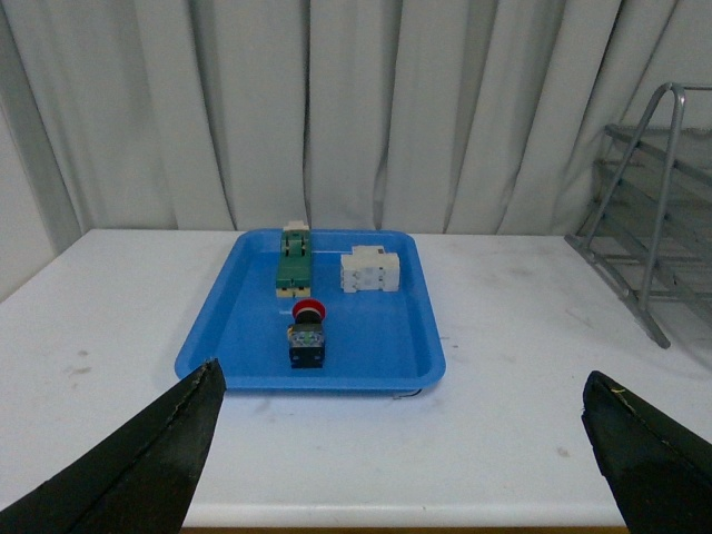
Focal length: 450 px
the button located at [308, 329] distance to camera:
18.1 inches
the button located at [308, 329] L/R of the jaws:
left
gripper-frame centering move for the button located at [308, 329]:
2.2 inches to the left; 8.3 inches down
